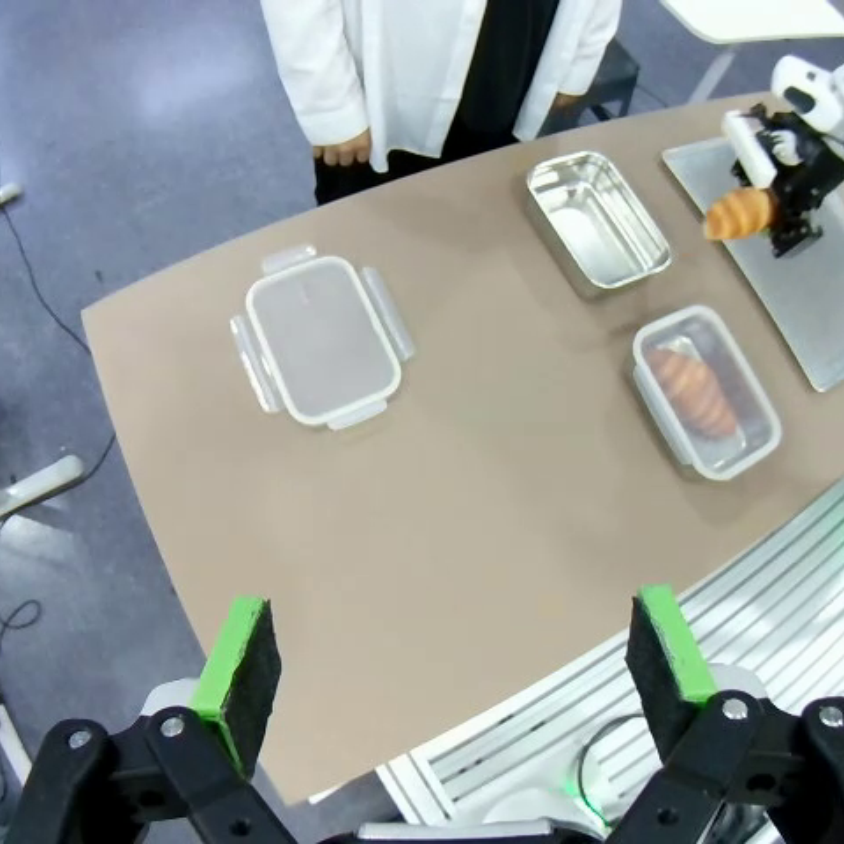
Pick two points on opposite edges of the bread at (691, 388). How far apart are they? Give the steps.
Real span ≈ 11.8 cm
Endpoints: (672, 352), (719, 439)
Span in the image = √((719 − 672)² + (439 − 352)²) = 99 px
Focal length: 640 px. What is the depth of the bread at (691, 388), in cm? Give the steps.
Distance = focal length × real span / span in the image = 640 × 11.8 / 99 = 76.3 cm
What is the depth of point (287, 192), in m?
1.737
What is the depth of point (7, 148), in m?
1.640
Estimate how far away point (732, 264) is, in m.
0.808
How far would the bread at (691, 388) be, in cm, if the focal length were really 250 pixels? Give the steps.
Distance = focal length × real span / span in the image = 250 × 11.8 / 99 = 29.8 cm
